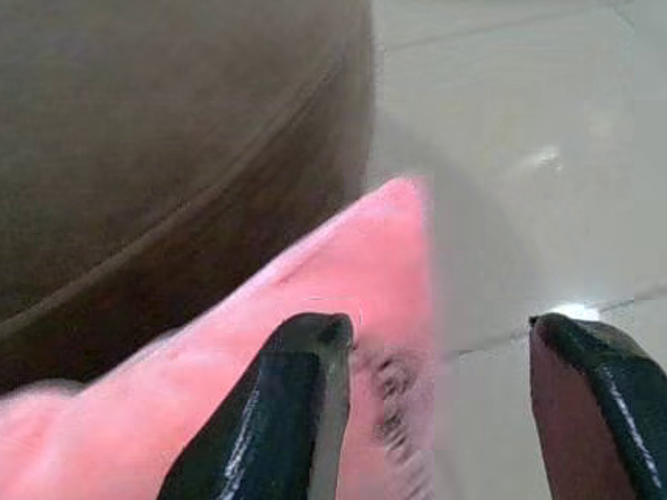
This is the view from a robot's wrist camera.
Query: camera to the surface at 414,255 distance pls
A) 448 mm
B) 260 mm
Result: B
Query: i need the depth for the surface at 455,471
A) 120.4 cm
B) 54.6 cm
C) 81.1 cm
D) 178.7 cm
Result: B
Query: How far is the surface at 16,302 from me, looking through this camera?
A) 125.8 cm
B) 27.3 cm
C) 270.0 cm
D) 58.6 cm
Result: B
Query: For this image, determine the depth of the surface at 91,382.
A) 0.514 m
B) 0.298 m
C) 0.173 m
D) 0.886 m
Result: B
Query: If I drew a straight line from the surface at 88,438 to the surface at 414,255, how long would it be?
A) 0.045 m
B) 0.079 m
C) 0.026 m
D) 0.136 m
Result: D
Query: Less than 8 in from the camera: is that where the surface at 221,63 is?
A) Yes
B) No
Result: B
